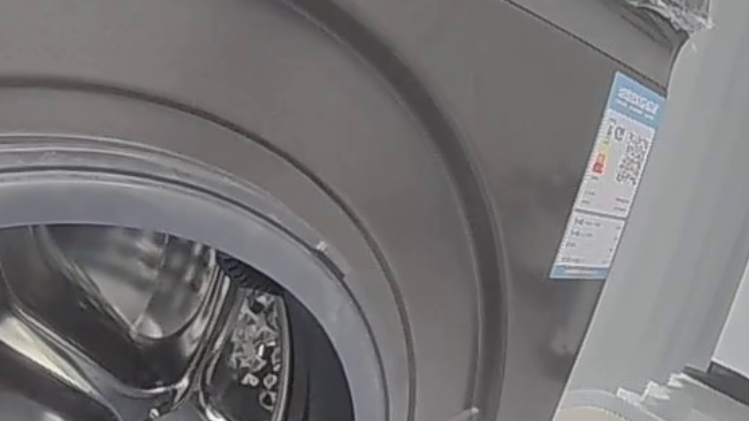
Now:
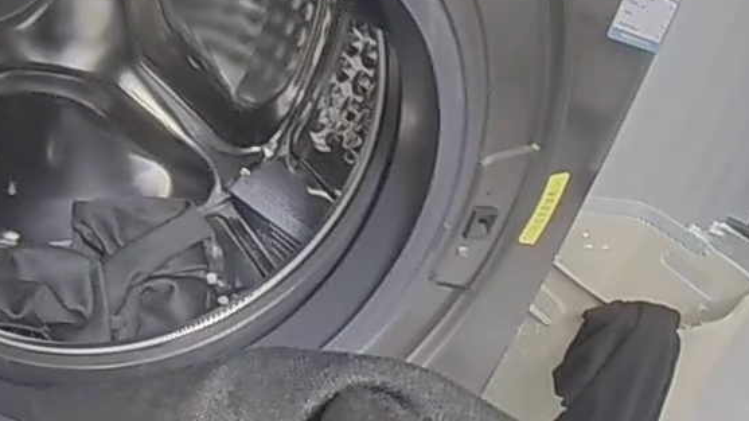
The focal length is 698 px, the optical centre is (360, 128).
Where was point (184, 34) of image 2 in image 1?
[69, 274]
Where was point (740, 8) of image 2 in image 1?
[674, 161]
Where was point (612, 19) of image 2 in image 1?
[553, 258]
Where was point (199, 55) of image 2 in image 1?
[88, 294]
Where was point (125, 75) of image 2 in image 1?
[4, 323]
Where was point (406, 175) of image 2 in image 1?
out of view
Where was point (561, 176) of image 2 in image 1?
out of view
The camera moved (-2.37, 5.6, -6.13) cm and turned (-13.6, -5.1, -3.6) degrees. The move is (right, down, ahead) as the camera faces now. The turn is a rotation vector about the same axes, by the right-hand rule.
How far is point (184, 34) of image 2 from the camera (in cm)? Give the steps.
Same point in image 1: (69, 274)
Lens distortion: too large to triangulate
Depth by eye ~ 59.4 cm
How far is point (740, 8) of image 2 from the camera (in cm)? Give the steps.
Same point in image 1: (674, 161)
Lens distortion: too large to triangulate
Depth by eye ~ 164.6 cm
